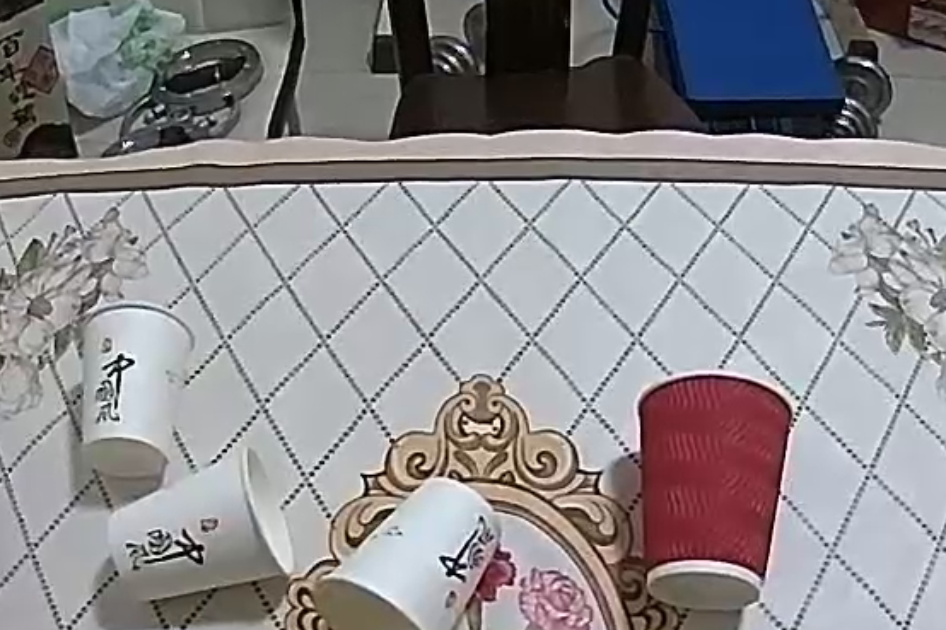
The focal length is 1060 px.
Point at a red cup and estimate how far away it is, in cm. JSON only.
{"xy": [712, 432], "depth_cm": 54.2}
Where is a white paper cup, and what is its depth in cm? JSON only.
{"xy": [134, 349], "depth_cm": 56.9}
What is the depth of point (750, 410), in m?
0.55
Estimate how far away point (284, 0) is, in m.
1.37
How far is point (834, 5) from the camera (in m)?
2.21
